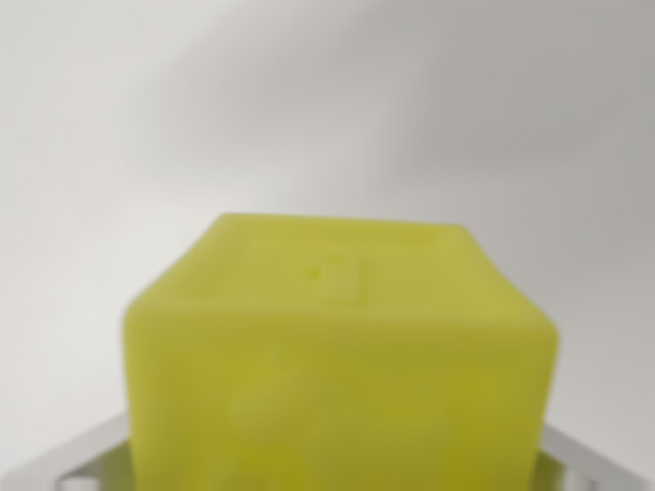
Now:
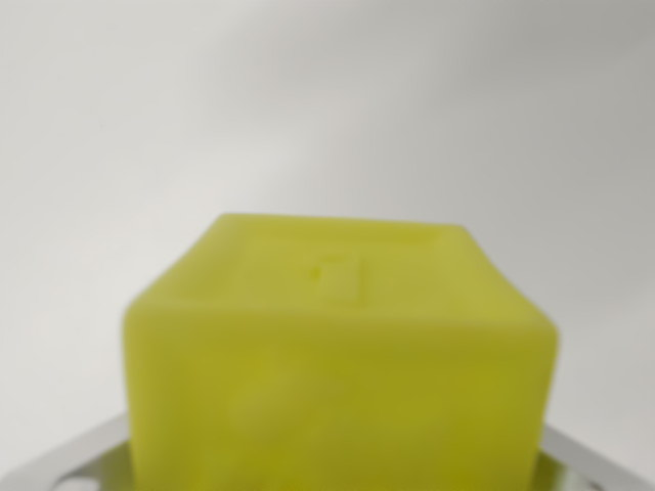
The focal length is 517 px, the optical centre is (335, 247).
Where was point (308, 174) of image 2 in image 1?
[297, 202]
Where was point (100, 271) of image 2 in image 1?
[28, 327]
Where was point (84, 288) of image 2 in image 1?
[8, 349]
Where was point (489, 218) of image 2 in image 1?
[535, 258]
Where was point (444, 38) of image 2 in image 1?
[480, 20]
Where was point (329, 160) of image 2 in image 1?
[324, 183]
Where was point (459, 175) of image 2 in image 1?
[496, 203]
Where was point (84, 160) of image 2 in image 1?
[0, 184]
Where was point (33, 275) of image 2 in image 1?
out of view
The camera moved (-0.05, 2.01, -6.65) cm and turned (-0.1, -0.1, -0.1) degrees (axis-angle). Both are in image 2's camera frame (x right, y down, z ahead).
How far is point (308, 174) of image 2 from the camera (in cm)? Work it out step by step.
Same point in image 1: (297, 202)
Lens distortion: small
Corrected for the turn = (297, 202) rotated by (0.1, 0.1, 0.1) degrees = (298, 201)
Shift in y = 201 - 174 = 27 px
Pixels from centre = 201 - 247 = -46 px
Depth = (focal length * move down - pixels from centre * move ahead) / shift = (517 * 2.01 - (-46) * (-6.65)) / 27 = (1039.17 - 305.9) / 27 = 733.27 / 27 = 27.2 cm
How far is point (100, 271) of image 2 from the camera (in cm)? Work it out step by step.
Same point in image 1: (28, 327)
Lens distortion: small
Corrected for the turn = (28, 327) rotated by (0.1, 0.1, 0.1) degrees = (29, 325)
Shift in x = 29 - 100 = -71 px
Pixels from centre = 29 - 335 = -306 px
Depth = (focal length * move right - pixels from centre * move ahead) / shift = (517 * (-0.05) - (-306) * (-6.65)) / (-71) = (-25.85 - 2034.9) / (-71) = -2060.75 / (-71) = 29.0 cm
